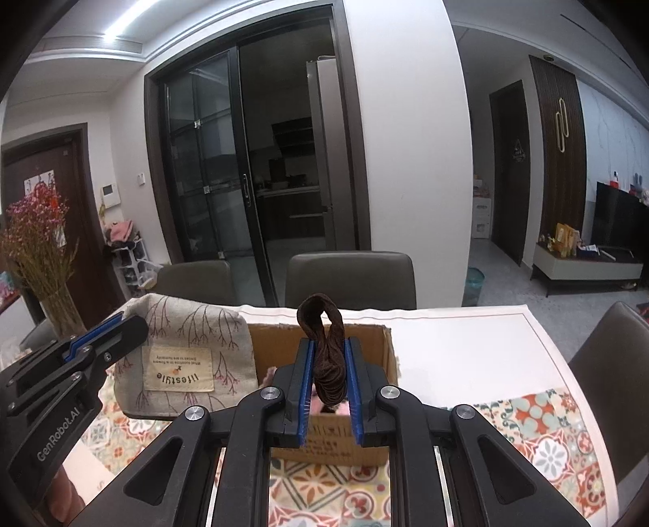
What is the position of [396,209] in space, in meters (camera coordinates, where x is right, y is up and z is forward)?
(0.368, 0.375, 1.279)

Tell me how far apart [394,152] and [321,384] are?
1.294 metres

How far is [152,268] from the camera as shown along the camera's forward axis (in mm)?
1640

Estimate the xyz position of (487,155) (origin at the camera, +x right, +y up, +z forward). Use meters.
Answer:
(2.229, 1.731, 2.667)

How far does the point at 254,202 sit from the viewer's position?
1.502 metres

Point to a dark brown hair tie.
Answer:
(325, 345)

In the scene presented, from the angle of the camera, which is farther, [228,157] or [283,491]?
[228,157]

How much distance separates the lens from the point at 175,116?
129.9 centimetres

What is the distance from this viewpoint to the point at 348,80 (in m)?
0.992

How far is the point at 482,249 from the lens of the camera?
8.961 feet

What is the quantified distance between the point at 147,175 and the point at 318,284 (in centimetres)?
173.3

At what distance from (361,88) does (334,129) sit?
34.3cm

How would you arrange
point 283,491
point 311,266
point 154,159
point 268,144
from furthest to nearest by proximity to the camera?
point 268,144 > point 154,159 > point 311,266 > point 283,491

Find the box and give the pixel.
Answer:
(377,345)

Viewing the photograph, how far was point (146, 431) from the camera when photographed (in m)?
0.309

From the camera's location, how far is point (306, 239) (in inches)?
137.33

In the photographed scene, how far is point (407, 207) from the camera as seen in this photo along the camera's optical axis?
1260mm

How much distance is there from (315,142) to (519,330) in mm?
1486

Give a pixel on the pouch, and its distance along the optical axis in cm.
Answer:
(183,353), 12.8 cm
